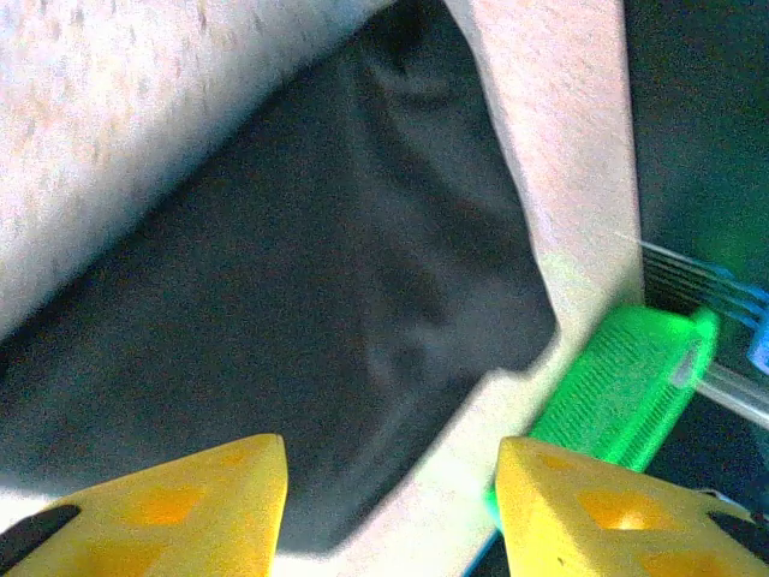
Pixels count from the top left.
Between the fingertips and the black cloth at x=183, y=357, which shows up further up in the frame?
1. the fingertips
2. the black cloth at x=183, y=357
2.
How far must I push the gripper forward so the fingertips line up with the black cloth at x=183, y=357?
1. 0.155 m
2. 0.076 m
2.
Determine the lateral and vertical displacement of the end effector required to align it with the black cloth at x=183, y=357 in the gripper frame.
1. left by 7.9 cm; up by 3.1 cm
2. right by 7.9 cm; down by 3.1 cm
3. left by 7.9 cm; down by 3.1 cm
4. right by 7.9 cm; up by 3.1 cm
3.
